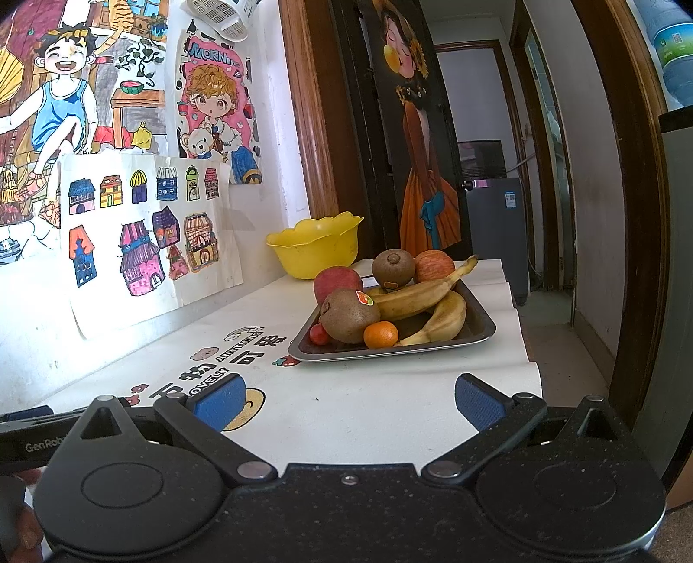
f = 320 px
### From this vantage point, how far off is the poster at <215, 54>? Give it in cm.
53 cm, roughly.

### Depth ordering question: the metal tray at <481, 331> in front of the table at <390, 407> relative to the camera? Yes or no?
no

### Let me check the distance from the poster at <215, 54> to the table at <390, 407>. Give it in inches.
Straight line: 30 in.

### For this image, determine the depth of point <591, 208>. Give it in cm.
Roughly 113 cm from the viewpoint.

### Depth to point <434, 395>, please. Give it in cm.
Somewhere near 23 cm.

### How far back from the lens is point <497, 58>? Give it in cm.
Point <497, 58> sits about 186 cm away.

